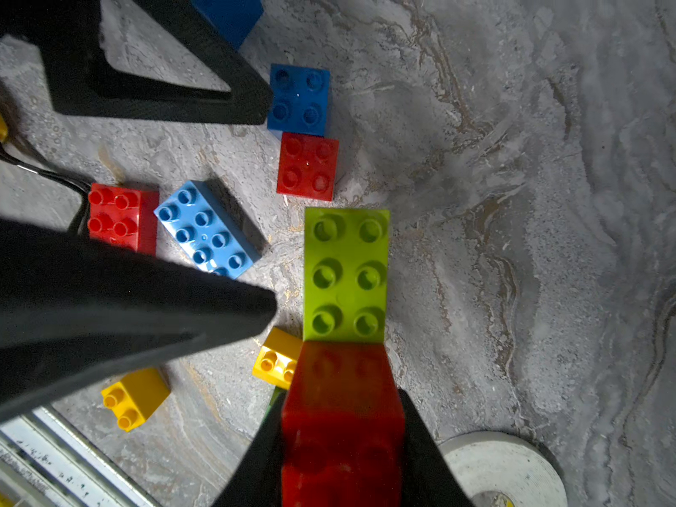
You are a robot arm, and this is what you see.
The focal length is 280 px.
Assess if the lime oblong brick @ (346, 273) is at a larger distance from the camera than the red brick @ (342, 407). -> Yes
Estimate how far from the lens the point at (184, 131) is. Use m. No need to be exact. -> 0.18m
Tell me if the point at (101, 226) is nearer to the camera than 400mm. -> Yes
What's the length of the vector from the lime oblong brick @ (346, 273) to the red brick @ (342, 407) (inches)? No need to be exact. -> 2in
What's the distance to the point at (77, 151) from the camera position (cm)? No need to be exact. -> 18cm
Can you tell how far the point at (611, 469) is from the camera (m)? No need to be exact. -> 0.22m
